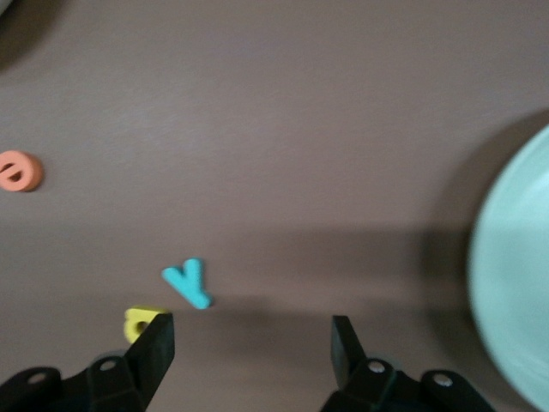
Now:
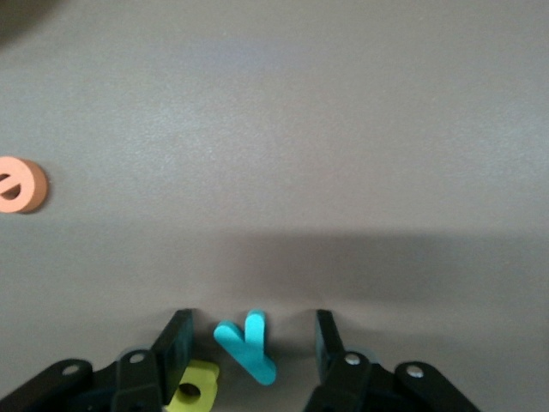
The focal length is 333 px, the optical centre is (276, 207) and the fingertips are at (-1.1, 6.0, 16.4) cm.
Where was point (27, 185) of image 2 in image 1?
[26, 172]
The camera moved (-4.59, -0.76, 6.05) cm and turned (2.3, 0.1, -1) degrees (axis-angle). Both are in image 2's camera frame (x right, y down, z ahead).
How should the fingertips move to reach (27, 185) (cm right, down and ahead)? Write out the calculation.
Match in image 1: (26, 172)
Lens distortion: small
With the camera's turn undone = (26, 172) rotated by (-2.3, -0.1, 1) degrees = (27, 181)
Shift in y = 181 - 185 = -4 px, too small to triangulate
Depth by eye ≈ 15.2 cm
Right of the camera = (x - centre x) · depth / focal length = (27 - 276) · 15.2 / 333 = -11.4 cm
Down from the camera = (y - centre y) · depth / focal length = (185 - 207) · 15.2 / 333 = -1.0 cm
From the fingertips = (right, down, depth) - fingertips = (-11.4, -1.0, 15.2) - (-1.1, 6.0, 16.4) = (-10.3, -7.0, -1.2) cm
If I closed now, would that point be between the fingertips? no
